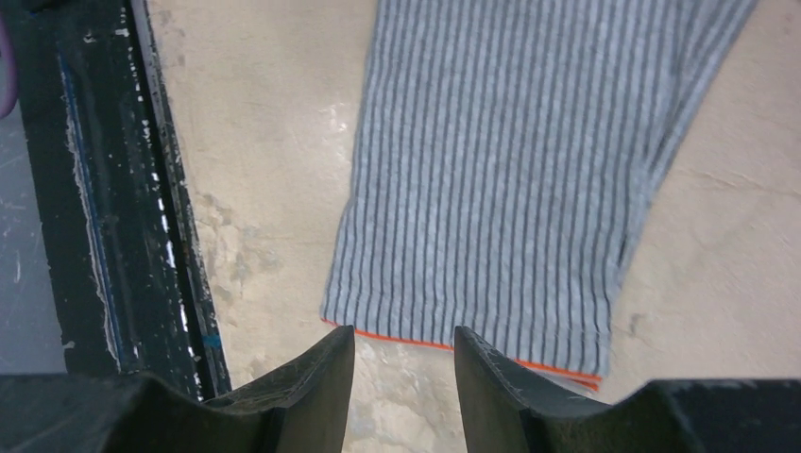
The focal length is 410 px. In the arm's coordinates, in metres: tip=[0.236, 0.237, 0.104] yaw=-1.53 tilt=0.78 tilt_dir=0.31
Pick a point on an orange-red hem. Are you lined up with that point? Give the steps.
Orange-red hem: pixel (579, 377)
Spot straight below the gripper: (444, 294)
Offset right in the picture: about 0.074 m
Offset up in the picture: about -0.044 m
Picture right, in the arm's axes = (cos(yaw), sin(yaw)) = (cos(-1.53), sin(-1.53)) = (0.041, -0.999)
Picture up, in the arm's axes = (-sin(yaw), cos(yaw)) = (0.999, 0.041)
Move = offset right * picture right + offset up * picture up = 0.074 * (0.041, -0.999) + (-0.044) * (0.999, 0.041) = (-0.041, -0.076) m
Target = tip + move = (0.236, 0.237) + (-0.041, -0.076) = (0.195, 0.161) m
Length of the move = sqrt((-0.041)^2 + (-0.076)^2) = 0.086 m
Lined up (within 0.02 m)? 0.086 >= 0.02, so no
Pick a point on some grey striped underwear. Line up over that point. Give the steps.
Grey striped underwear: pixel (535, 94)
Spot straight below the gripper: (444, 294)
Offset right in the picture: about 0.053 m
Offset up in the picture: about 0.112 m
Picture right, in the arm's axes = (cos(yaw), sin(yaw)) = (cos(-1.53), sin(-1.53)) = (0.041, -0.999)
Picture up, in the arm's axes = (-sin(yaw), cos(yaw)) = (0.999, 0.041)
Move = offset right * picture right + offset up * picture up = 0.053 * (0.041, -0.999) + 0.112 * (0.999, 0.041) = (0.114, -0.048) m
Target = tip + move = (0.236, 0.237) + (0.114, -0.048) = (0.350, 0.189) m
Length of the move = sqrt(0.114^2 + (-0.048)^2) = 0.124 m
Lined up to begin with (within 0.02 m)? 0.124 >= 0.02, so no
